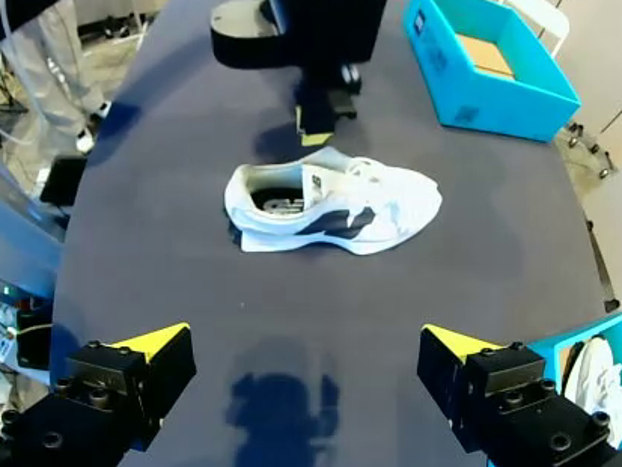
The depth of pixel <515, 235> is 463 mm.
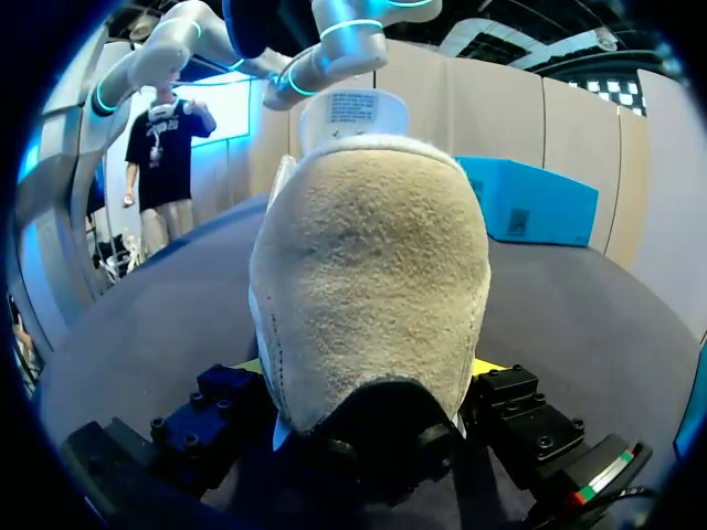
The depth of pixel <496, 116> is 1321 mm.
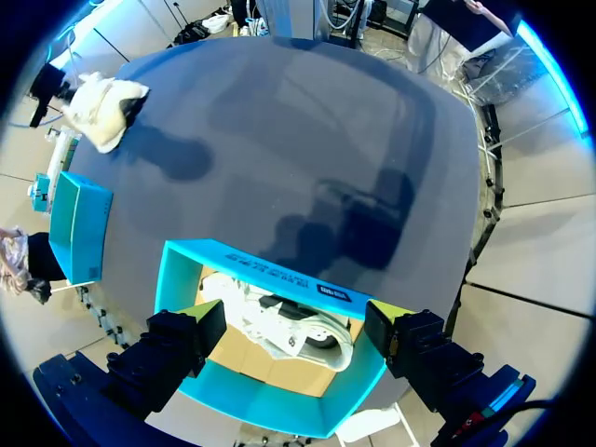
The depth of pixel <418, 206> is 367 mm.
